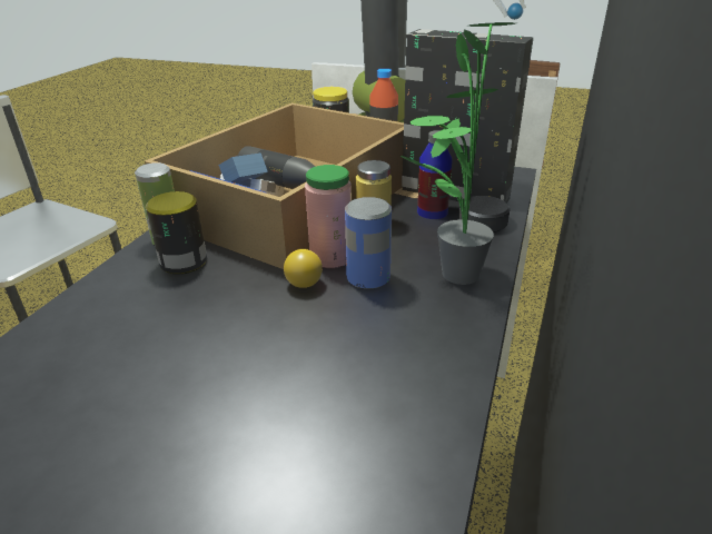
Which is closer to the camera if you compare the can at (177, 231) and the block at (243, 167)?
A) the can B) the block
A
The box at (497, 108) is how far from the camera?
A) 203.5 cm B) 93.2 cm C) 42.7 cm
B
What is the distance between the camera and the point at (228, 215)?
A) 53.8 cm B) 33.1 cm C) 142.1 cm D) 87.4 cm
D
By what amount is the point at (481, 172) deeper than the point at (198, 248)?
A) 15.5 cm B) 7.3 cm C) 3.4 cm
A
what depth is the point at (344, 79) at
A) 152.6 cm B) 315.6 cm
A
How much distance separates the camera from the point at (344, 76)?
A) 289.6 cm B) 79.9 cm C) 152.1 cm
C
